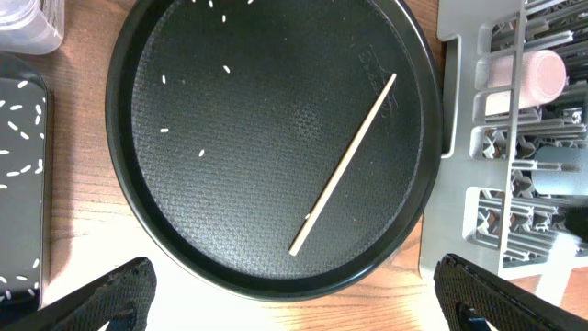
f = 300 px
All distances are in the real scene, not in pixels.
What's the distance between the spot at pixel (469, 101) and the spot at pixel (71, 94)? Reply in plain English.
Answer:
Around 39.8 centimetres.
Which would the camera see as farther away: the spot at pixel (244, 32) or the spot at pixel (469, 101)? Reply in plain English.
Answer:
The more distant is the spot at pixel (469, 101).
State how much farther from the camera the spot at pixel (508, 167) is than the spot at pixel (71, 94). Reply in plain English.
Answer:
7.6 centimetres farther.
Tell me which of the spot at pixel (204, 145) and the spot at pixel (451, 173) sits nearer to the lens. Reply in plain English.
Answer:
Pretty sure it's the spot at pixel (204, 145).
